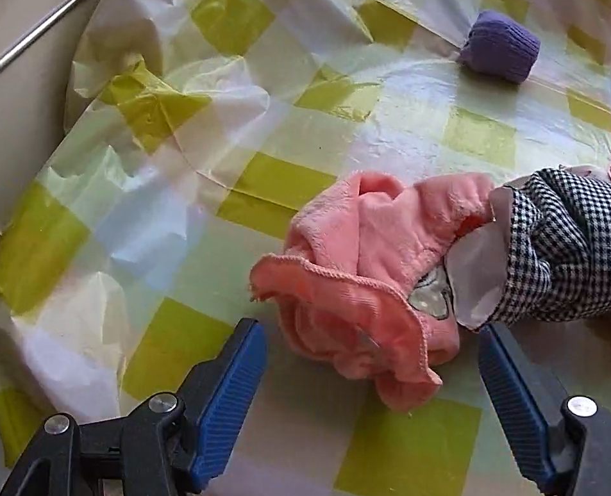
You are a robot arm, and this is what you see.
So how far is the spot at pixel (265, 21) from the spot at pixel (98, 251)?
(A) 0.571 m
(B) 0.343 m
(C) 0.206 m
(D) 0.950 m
C

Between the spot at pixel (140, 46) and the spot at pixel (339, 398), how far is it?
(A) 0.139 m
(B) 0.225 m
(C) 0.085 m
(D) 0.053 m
B

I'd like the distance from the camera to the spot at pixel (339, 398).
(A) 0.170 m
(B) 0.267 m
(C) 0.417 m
A

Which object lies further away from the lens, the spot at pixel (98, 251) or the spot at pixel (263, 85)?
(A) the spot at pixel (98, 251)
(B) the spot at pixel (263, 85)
B

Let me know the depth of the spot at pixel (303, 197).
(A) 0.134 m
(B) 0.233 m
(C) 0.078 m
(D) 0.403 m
B

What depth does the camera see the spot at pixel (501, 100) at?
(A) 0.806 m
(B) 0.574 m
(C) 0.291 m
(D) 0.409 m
C

